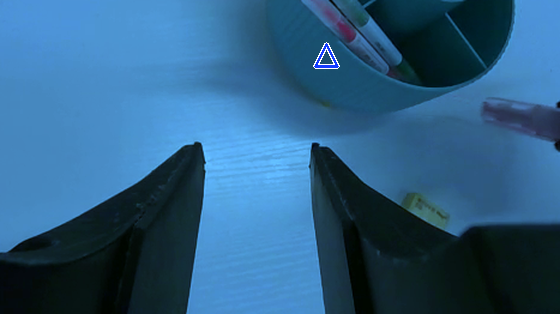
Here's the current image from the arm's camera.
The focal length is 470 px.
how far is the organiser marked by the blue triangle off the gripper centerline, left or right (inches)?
My estimate is 1.4 inches to the right.
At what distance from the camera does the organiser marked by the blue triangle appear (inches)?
Roughly 10.6 inches.
